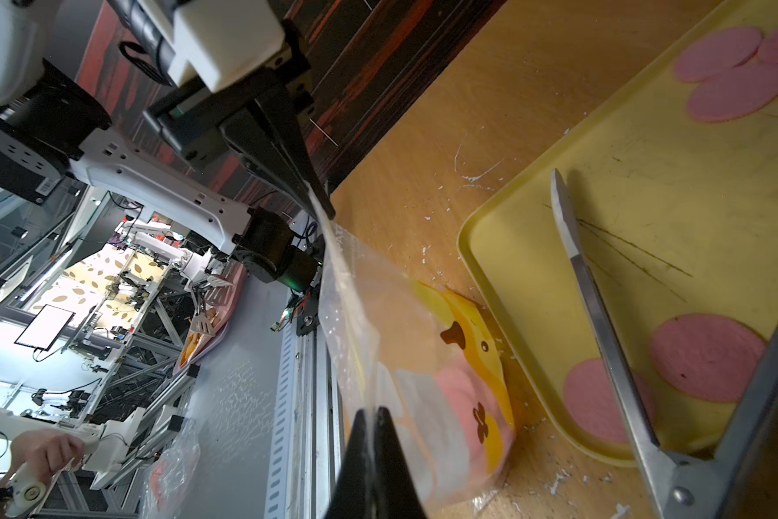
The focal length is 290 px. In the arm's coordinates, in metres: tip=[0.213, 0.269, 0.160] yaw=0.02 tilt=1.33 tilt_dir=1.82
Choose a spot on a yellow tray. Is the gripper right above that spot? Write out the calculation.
Yellow tray: at (672, 181)
Spot straight below the gripper: (540, 490)
Error right in the picture ≈ 0.151 m
Error up in the picture ≈ 0.148 m
Picture right, in the arm's axes = (cos(yaw), sin(yaw)) = (cos(0.02), sin(0.02)) = (1.000, 0.020)
Picture up, in the arm's axes = (-sin(yaw), cos(yaw)) = (-0.020, 1.000)
Move = error right * picture right + error up * picture up = 0.151 * (1.000, 0.020) + 0.148 * (-0.020, 1.000) = (0.148, 0.151) m
Target = tip + move = (0.213, 0.269) + (0.148, 0.151) = (0.361, 0.420) m
Distance to move = sqrt(0.148^2 + 0.151^2) = 0.211 m
Lined up (within 0.02 m)? 0.211 >= 0.02, so no
